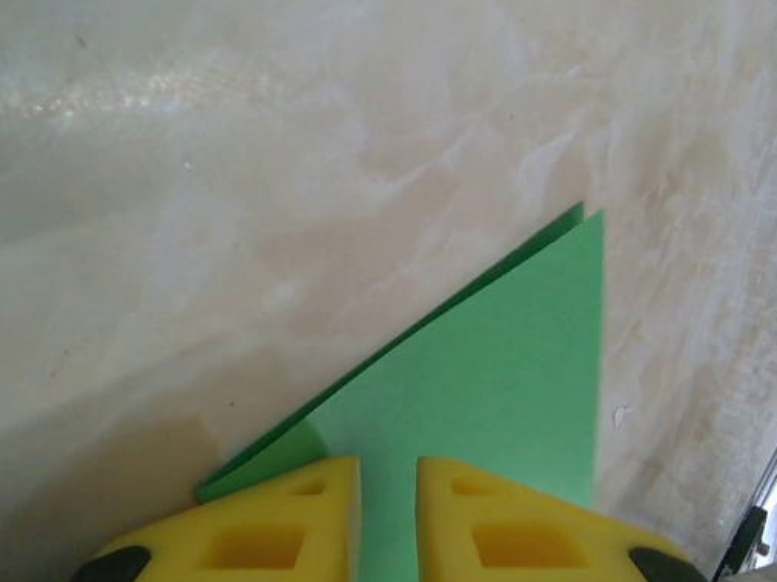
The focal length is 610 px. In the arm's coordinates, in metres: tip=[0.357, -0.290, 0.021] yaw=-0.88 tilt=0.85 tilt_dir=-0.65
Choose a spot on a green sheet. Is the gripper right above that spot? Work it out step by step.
Green sheet: at (490, 383)
Spot straight below the gripper: (365, 472)
Offset right in the image ≈ 0.034 m
Offset up in the image ≈ 0.004 m
Image right, in the arm's axes = (cos(yaw), sin(yaw)) = (cos(-0.88), sin(-0.88)) = (0.637, -0.771)
Image up, in the arm's axes = (-sin(yaw), cos(yaw)) = (0.771, 0.637)
Move = offset right * image right + offset up * image up = 0.034 * (0.637, -0.771) + 0.004 * (0.771, 0.637) = (0.025, -0.024) m
New position = tip + move = (0.357, -0.290) + (0.025, -0.024) = (0.382, -0.314) m
Length of the move = sqrt(0.025^2 + (-0.024)^2) = 0.035 m
Lined up (within 0.02 m)? 0.035 >= 0.02, so no
